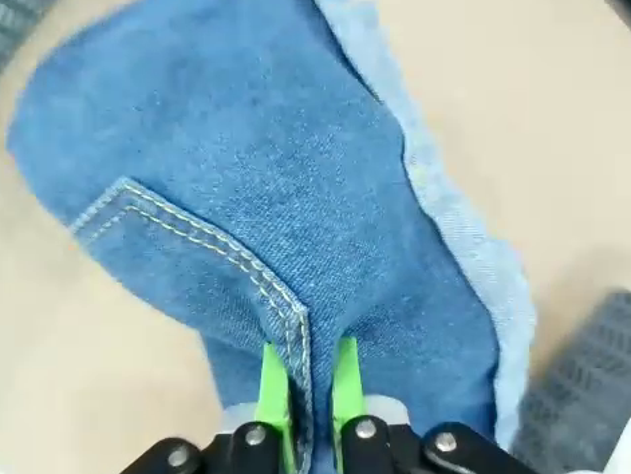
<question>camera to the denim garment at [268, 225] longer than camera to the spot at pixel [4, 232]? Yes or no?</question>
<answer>No.</answer>
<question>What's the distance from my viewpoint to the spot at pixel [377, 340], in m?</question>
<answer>Approximately 0.155 m.</answer>
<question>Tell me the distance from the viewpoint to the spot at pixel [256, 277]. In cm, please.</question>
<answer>Approximately 12.7 cm.</answer>
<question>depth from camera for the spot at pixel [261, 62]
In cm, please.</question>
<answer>14.9 cm or so.</answer>
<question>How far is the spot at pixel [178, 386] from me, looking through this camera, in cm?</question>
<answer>31.6 cm, roughly.</answer>
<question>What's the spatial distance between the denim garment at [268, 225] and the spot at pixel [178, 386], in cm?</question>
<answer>The distance is about 22.9 cm.</answer>
